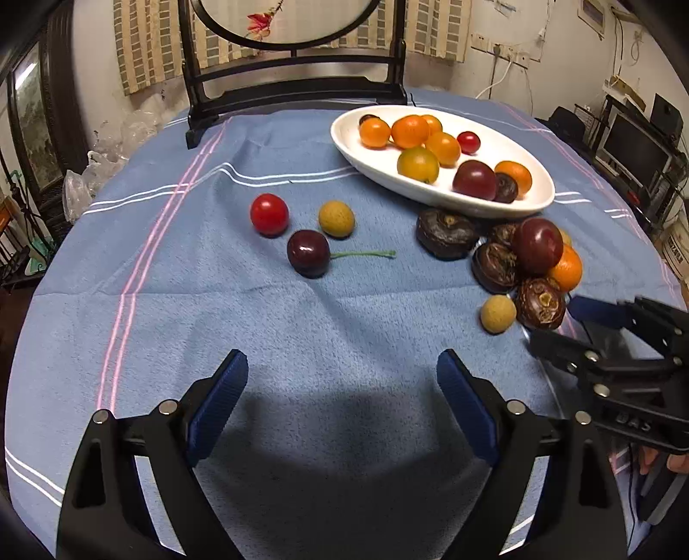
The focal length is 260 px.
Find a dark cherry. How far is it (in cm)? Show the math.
Position in the image: (307, 246)
Edges: (308, 230), (308, 277)
Apparent span = 277 - 230 = 47 px
True span ≈ 2.9 cm
Distance from the camera = focal length × true span / apparent span = 260 × 2.9 / 47 = 16.0 cm
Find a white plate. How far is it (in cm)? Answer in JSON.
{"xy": [371, 168], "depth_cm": 18.8}
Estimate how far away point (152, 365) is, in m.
0.126
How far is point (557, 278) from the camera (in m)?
0.143
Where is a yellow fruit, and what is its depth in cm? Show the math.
Position in the image: (336, 216)
Edges: (336, 200), (336, 238)
Apparent span = 238 - 200 = 38 px
True span ≈ 2.7 cm
Distance from the camera = focal length × true span / apparent span = 260 × 2.7 / 38 = 18.5 cm
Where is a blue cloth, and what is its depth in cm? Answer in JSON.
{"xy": [343, 453], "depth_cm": 10.4}
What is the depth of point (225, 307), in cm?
15.1
